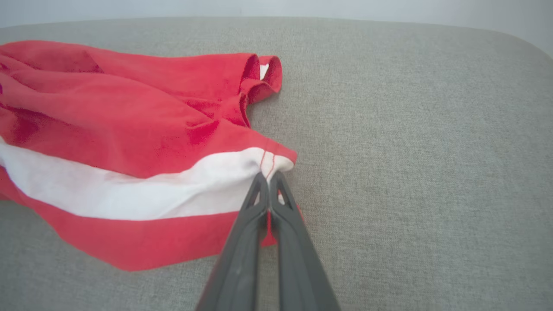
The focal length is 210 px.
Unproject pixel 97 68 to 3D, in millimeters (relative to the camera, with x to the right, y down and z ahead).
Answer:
(-168, -97, 188)

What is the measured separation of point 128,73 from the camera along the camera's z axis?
0.182m

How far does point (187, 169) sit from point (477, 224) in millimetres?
209

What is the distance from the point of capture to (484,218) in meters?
0.147

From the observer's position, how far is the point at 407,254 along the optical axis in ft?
0.453

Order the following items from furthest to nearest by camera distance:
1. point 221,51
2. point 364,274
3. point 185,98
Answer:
point 221,51
point 185,98
point 364,274

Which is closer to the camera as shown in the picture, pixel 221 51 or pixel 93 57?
pixel 93 57

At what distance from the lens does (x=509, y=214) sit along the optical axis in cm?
14.8

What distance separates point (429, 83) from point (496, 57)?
0.419 ft

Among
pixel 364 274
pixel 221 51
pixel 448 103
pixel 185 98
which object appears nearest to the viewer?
pixel 364 274

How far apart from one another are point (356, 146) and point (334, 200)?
5.3cm

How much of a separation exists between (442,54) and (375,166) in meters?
0.194

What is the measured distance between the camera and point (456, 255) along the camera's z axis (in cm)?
13.7

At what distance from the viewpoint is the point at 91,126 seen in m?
0.150

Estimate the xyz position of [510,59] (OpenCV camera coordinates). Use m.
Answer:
(0.288, -0.141, 0.243)

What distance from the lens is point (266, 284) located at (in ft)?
0.418

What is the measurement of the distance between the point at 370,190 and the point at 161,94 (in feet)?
0.571

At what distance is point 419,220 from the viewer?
14.7 cm

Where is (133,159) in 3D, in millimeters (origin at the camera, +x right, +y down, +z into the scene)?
(-105, -10, 151)

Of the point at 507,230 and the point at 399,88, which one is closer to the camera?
the point at 507,230

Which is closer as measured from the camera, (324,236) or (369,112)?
(324,236)

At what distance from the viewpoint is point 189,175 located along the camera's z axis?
14.5cm

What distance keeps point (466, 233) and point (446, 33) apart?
0.924ft
